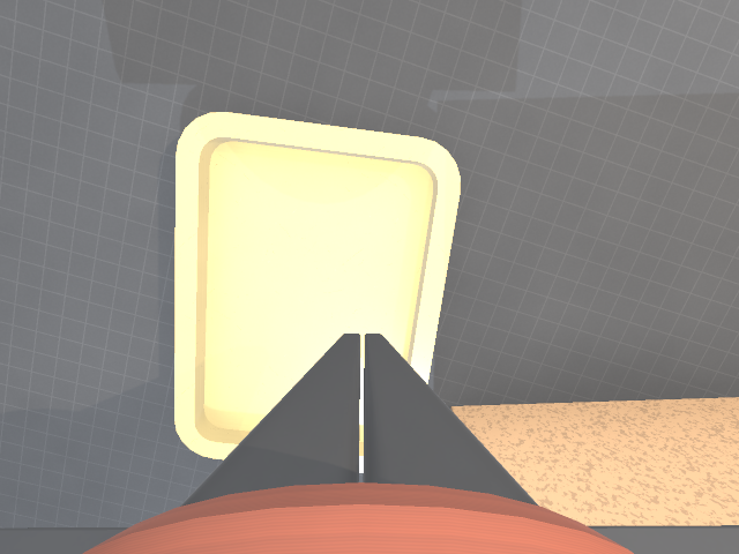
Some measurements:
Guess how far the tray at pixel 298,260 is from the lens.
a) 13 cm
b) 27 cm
a) 13 cm
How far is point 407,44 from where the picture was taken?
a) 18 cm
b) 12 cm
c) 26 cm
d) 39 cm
b) 12 cm
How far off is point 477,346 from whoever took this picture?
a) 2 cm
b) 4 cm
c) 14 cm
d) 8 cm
c) 14 cm
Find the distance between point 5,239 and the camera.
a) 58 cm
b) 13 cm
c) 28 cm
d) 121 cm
b) 13 cm
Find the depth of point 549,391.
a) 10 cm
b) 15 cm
b) 15 cm
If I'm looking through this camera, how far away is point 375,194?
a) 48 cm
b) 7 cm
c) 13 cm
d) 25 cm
c) 13 cm
